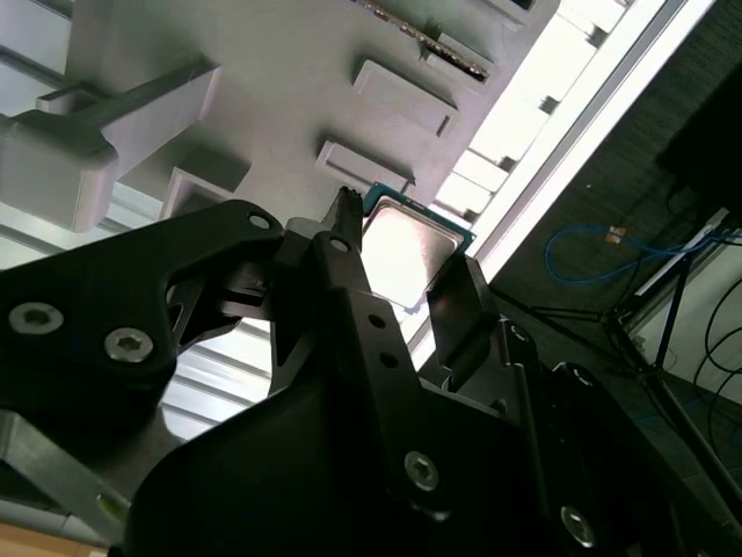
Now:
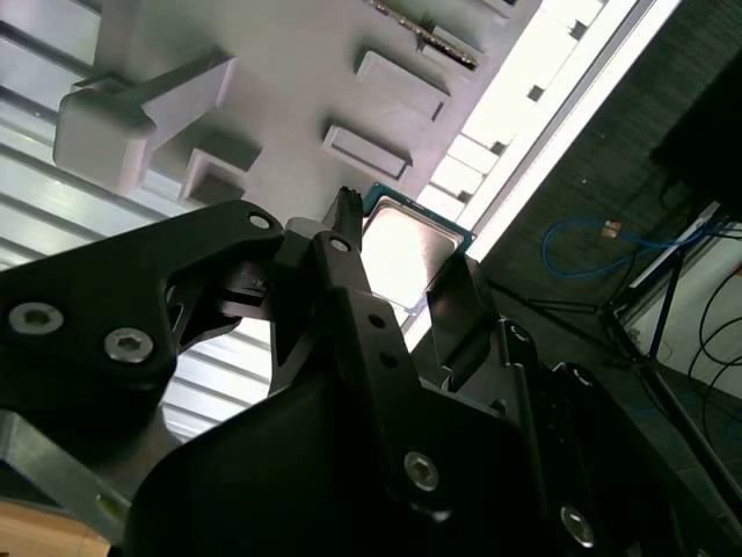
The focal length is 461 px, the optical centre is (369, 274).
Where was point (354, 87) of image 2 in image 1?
[351, 99]
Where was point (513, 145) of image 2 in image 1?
[524, 161]
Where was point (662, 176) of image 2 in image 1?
[668, 181]
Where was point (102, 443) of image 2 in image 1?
on the gripper
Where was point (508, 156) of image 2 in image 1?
[519, 172]
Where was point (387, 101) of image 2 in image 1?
[388, 114]
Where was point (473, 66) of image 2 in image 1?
[483, 77]
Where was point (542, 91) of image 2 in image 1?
[556, 102]
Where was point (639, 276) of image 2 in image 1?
[645, 284]
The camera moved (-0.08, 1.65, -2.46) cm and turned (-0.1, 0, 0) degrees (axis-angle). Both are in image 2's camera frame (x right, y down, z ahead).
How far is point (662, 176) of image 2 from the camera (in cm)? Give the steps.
Match in image 1: (668, 181)
Lens distortion: small
Corrected for the turn = (668, 181) rotated by (0.1, 0, 0) degrees = (668, 180)
Shift in x = 668 - 662 = 6 px, too small to triangulate
Depth ~ 118.9 cm
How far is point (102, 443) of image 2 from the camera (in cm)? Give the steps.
Match in image 1: it moves with the camera, so can't triangulate
Depth ~ 6.3 cm
